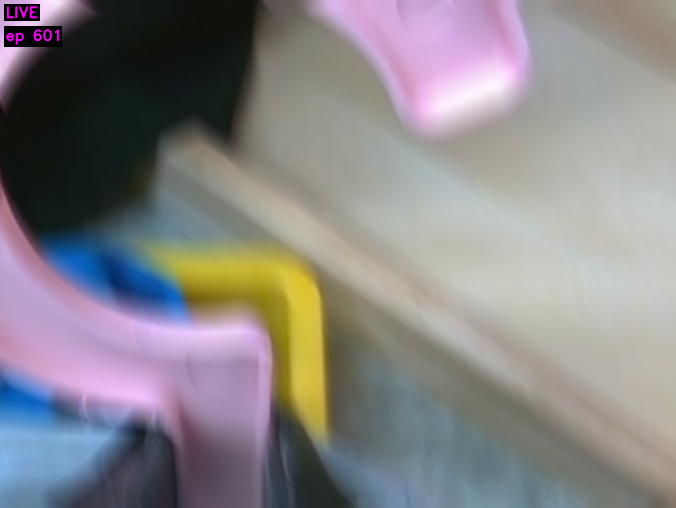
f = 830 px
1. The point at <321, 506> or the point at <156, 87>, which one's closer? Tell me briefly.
That would be the point at <321, 506>.
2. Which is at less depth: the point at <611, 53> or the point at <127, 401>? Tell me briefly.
The nearer one is the point at <127, 401>.
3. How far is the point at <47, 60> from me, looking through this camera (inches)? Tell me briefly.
12.1 inches or so.
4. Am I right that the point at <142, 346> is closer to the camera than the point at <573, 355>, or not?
yep
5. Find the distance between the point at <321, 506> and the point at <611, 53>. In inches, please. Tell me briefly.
15.7 inches
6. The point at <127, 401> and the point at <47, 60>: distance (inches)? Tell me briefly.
My estimate is 9.1 inches.
